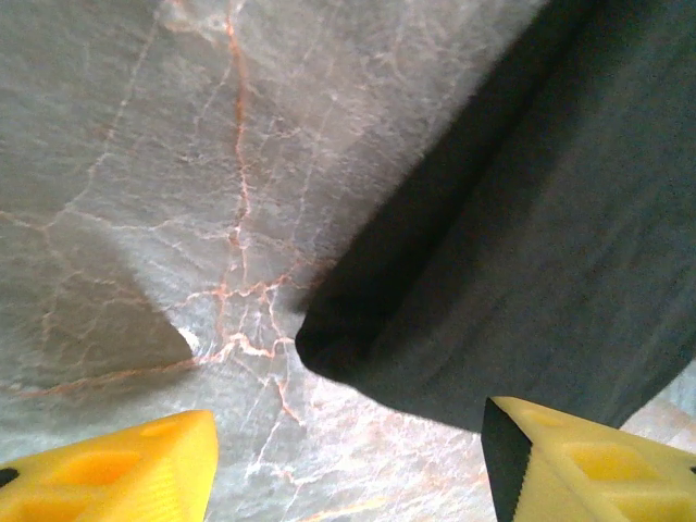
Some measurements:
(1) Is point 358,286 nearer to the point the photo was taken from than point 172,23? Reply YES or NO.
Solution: NO
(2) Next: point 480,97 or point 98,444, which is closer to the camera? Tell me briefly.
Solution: Point 98,444 is closest.
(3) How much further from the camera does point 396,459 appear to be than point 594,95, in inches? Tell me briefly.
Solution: Estimated 3.2 in.
